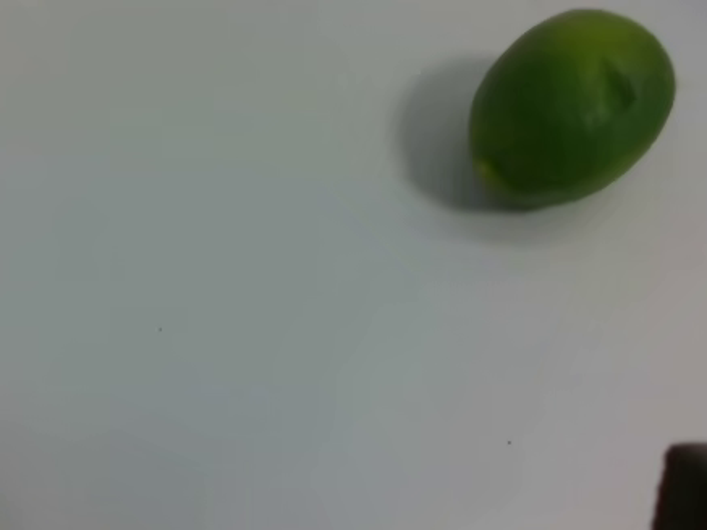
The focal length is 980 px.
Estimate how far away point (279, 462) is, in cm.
35.9
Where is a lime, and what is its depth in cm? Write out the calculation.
Position in the image: (571, 105)
Endpoints: (507, 48), (627, 168)
Size in pixels = √((627 − 507)² + (168 − 48)²) = 170 px
True size ≈ 6.4 cm
Distance from the camera = focal length × true size / size in pixels = 980 × 6.4 / 170 = 36.9 cm
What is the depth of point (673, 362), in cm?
38.2
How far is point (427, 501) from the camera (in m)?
0.353
